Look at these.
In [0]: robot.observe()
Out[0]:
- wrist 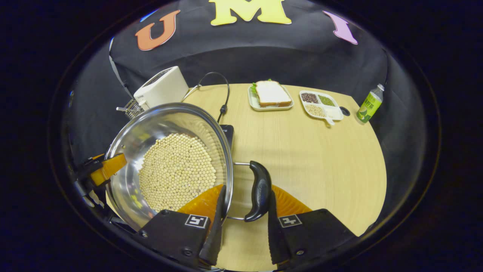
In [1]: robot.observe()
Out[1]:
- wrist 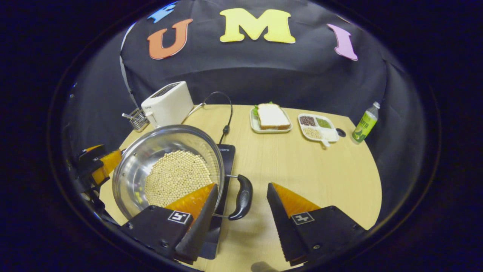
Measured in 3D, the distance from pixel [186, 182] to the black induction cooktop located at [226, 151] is 0.13 meters.
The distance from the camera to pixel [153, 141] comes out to 0.24 meters.
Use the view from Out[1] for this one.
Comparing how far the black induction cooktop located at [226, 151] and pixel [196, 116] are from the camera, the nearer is the black induction cooktop located at [226, 151].
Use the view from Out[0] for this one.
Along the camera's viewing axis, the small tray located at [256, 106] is 0.39 meters out.
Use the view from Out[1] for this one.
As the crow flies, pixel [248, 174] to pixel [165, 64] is 0.75 meters.
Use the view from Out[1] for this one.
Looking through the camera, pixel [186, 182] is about 0.22 meters away.
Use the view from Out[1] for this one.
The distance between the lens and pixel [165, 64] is 0.45 meters.
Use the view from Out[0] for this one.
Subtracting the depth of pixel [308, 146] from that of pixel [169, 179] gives -0.10 meters.
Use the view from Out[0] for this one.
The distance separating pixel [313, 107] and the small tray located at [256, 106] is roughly 0.20 meters.
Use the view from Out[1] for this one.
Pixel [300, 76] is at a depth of 0.49 meters.
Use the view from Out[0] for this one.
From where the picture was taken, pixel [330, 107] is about 0.35 meters away.
